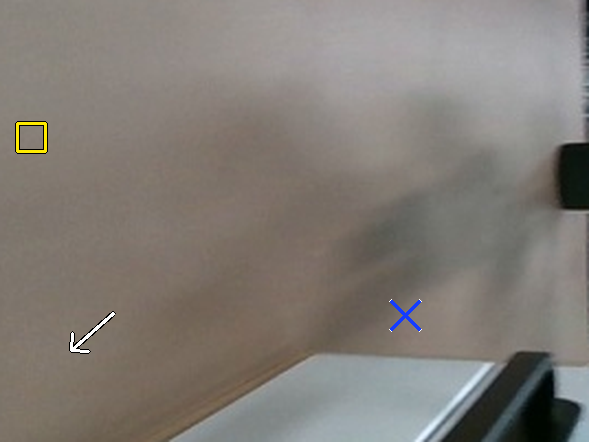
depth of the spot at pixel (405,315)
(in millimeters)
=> About 639 mm.
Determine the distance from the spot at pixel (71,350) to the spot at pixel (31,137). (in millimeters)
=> About 79 mm.
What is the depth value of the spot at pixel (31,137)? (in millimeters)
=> About 316 mm.
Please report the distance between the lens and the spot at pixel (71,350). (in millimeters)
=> About 335 mm.
